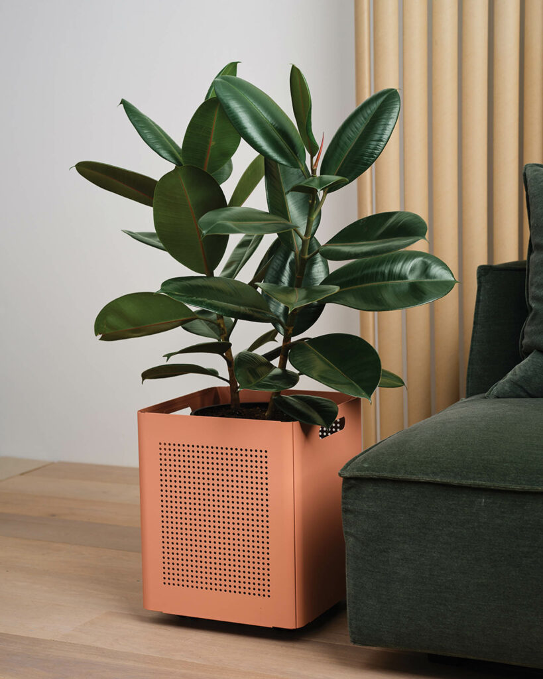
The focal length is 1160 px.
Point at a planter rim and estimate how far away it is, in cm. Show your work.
Location: (225, 396)
Edge pixels: (138, 411), (358, 398)
Apparent span = √((358 - 138)² + (411 - 398)²) = 220 px
True span ≈ 48.8 cm
Depth = focal length × true span / apparent span = 1160 × 48.8 / 220 = 257.3 cm
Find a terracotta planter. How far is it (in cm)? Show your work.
Location: (244, 511)
Edge pixels: (219, 387), (264, 625)
Apparent span = √((264 - 219)² + (625 - 387)²) = 242 px
True span ≈ 48.0 cm
Depth = focal length × true span / apparent span = 1160 × 48.0 / 242 = 230.1 cm
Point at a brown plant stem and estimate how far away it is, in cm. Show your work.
Location: (298, 284)
Edge pixels: (269, 419), (316, 193)
Apparent span = √((316 - 269)² + (419 - 193)²) = 231 px
True span ≈ 44.8 cm
Depth = focal length × true span / apparent span = 1160 × 44.8 / 231 = 225.0 cm
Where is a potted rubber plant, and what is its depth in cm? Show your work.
Location: (259, 425)
Edge pixels: (239, 620), (292, 71)
Apparent span = √((292 - 239)² + (620 - 71)²) = 552 px
True span ≈ 107.4 cm
Depth = focal length × true span / apparent span = 1160 × 107.4 / 552 = 225.7 cm
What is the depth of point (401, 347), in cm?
315.0
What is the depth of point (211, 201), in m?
2.166
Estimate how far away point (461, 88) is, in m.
3.099
